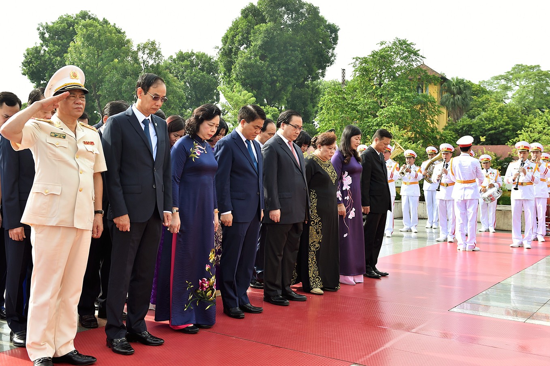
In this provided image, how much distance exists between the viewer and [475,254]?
31.6 ft

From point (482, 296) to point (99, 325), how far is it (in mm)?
4256

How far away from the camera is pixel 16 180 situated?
3.99 m

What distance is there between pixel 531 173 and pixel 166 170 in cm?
946

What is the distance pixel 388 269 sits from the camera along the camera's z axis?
7.91 m

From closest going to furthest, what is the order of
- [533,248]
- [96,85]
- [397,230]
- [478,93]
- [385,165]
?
1. [385,165]
2. [533,248]
3. [397,230]
4. [96,85]
5. [478,93]

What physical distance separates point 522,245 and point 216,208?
868cm

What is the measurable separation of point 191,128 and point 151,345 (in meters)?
1.85

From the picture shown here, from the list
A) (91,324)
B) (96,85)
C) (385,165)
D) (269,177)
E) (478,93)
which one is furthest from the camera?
(478,93)

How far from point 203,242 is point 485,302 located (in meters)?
3.33

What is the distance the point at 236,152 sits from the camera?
5.00 metres

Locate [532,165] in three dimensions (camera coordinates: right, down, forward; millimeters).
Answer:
(5638, -391, 11273)

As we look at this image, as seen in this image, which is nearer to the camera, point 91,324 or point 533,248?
point 91,324

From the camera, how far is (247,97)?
120 ft

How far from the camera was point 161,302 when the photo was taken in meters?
4.45

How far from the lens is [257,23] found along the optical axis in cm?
4434

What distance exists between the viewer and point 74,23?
133 feet

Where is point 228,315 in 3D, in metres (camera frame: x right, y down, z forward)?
(-0.45, 1.27, 4.93)

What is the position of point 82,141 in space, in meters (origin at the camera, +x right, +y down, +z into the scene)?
(-1.31, -0.29, 3.52)

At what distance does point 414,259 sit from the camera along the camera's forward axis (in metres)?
8.97

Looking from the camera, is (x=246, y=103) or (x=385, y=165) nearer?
(x=385, y=165)

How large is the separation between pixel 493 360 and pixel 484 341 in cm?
51

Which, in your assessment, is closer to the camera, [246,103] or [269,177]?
[269,177]
